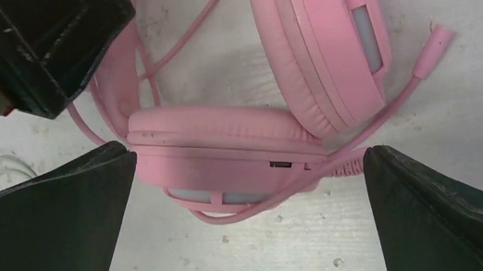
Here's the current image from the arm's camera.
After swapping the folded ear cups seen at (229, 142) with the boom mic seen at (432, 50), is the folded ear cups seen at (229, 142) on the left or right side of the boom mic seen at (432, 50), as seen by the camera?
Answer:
right
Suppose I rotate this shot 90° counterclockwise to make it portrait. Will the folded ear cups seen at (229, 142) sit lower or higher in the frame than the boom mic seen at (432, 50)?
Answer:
lower
